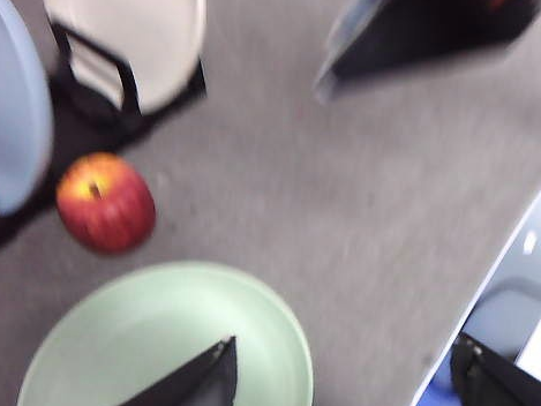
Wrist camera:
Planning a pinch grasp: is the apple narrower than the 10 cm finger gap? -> yes
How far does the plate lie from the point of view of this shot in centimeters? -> The camera is 41.5 cm from the plate.
